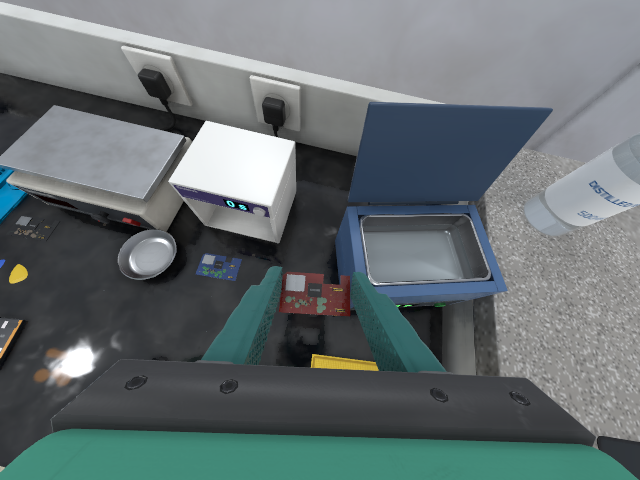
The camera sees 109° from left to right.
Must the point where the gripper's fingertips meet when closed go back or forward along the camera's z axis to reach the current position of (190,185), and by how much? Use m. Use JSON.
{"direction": "forward", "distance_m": 0.074}

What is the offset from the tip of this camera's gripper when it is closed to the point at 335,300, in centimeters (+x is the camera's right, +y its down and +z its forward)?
(1.7, 1.7, 0.1)

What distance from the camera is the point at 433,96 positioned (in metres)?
1.473

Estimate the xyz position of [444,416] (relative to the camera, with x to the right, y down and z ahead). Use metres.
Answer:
(0.032, 0.045, 0.059)

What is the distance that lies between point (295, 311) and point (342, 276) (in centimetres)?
5.3

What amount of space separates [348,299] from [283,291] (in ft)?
0.192

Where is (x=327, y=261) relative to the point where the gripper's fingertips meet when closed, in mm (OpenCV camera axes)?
(15, -2, 177)

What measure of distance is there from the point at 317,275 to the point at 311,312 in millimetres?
33

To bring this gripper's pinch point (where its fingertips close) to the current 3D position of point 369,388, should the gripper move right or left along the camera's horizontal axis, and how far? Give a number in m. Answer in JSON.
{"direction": "right", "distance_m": 0.017}

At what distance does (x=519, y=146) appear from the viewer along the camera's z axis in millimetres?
242

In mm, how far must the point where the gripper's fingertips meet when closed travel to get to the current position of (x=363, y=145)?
139

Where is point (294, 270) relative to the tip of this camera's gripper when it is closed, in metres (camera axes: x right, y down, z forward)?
(-0.038, 0.012, 0.166)

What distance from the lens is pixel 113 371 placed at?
2.51 inches

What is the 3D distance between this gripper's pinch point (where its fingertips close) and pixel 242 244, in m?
0.219

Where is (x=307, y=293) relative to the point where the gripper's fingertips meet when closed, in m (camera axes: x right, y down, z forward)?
(-0.008, 0.010, 0.001)

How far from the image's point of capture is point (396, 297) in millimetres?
255

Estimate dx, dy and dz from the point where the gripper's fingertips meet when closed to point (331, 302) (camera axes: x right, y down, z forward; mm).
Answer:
(13, 18, 0)

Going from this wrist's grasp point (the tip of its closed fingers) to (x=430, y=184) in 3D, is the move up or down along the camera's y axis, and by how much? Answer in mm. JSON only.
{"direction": "up", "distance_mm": 103}

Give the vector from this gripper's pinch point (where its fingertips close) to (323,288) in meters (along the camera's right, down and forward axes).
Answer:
(0.006, 0.007, 0.004)

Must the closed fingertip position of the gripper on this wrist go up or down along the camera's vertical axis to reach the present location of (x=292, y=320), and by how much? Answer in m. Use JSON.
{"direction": "down", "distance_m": 0.082}
